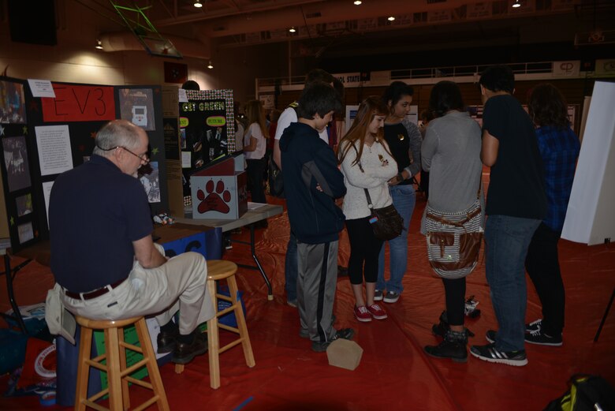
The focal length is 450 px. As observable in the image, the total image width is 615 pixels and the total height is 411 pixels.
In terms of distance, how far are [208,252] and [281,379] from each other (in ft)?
2.57

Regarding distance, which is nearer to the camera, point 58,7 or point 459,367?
point 459,367

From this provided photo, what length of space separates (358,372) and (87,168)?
61.3 inches

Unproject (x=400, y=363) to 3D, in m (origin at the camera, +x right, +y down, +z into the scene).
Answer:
(0.48, 0.81, 2.31)

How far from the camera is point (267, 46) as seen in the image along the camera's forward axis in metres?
19.4

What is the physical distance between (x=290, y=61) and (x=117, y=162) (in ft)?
56.7

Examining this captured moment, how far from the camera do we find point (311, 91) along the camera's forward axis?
220cm

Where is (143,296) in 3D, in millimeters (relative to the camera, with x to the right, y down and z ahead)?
(-625, 346, 1712)

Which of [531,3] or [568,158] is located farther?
[531,3]

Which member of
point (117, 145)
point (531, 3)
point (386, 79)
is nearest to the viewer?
point (117, 145)

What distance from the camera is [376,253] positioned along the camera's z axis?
264 cm

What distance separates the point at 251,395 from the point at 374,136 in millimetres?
1499

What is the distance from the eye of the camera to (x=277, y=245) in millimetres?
4574

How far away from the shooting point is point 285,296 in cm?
325

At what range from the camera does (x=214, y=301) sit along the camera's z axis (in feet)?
6.86

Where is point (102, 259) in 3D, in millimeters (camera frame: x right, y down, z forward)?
(-734, 192, 1606)

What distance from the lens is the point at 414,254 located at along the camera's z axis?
426cm

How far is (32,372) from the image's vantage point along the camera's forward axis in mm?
2098

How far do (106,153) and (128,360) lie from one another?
1.05m

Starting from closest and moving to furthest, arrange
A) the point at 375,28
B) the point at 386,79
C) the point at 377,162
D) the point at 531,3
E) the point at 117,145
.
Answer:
the point at 117,145, the point at 377,162, the point at 531,3, the point at 375,28, the point at 386,79

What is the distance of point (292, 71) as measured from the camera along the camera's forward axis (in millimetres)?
19047

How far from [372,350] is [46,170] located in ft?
6.44

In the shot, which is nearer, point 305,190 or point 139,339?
point 139,339
